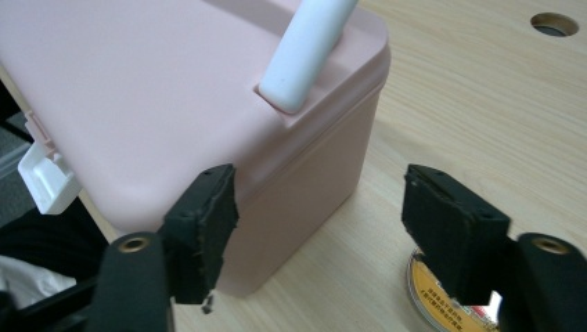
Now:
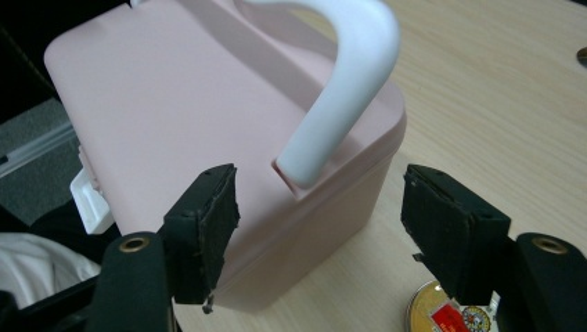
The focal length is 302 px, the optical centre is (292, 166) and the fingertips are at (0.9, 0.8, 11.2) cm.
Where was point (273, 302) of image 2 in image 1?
[264, 282]
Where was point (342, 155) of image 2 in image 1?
[328, 81]
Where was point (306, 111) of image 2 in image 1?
[283, 34]
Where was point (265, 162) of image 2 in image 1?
[246, 90]
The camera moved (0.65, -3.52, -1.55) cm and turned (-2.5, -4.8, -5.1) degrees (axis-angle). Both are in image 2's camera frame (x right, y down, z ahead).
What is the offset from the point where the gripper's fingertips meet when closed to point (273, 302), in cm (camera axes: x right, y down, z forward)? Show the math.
Same point in image 1: (264, 282)
Lens distortion: small
Corrected for the turn = (264, 282) rotated by (2.5, 4.8, 5.1) degrees = (280, 265)
Parallax in y = 265 − 302 = -37 px
Pixels from centre = 265 − 166 = 99 px
Depth = (focal length × move down − pixels from centre × move ahead) ÷ parallax = (302 × (-3.52) − 99 × (-1.55)) ÷ (-37) = (-1063.04 − (-153.45)) ÷ (-37) = -909.59 ÷ (-37) = 24.6 cm
Right of the camera = (x − centre x) × depth ÷ focal length = (273 − 292) × 24.6 ÷ 302 = -1.5 cm
Down from the camera = (y − centre y) × depth ÷ focal length = (302 − 166) × 24.6 ÷ 302 = 11.1 cm
From the fingertips = (right, down, depth) − fingertips = (-1.5, 11.1, 24.6) − (0.9, 0.8, 11.2) = (-2.4, 10.3, 13.4) cm
Would closing now pinch that exact spot? no
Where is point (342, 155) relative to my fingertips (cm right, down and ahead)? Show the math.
Same point in image 1: (328, 81)
Lens distortion: small
Corrected for the turn = (328, 81) rotated by (2.5, 4.8, 5.1) degrees = (363, 70)
Parallax in y = 70 − 155 = -85 px
Pixels from centre = 70 − 166 = -96 px
Depth = (focal length × move down − pixels from centre × move ahead) ÷ parallax = (302 × (-3.52) − (-96) × (-1.55)) ÷ (-85) = (-1063.04 − 148.8) ÷ (-85) = -1211.84 ÷ (-85) = 14.3 cm
Right of the camera = (x − centre x) × depth ÷ focal length = (342 − 292) × 14.3 ÷ 302 = 2.4 cm
Down from the camera = (y − centre y) × depth ÷ focal length = (155 − 166) × 14.3 ÷ 302 = -0.5 cm
From the fingertips = (right, down, depth) − fingertips = (2.4, -0.5, 14.3) − (0.9, 0.8, 11.2) = (1.5, -1.3, 3.1) cm
Would closing now pinch that exact spot? no
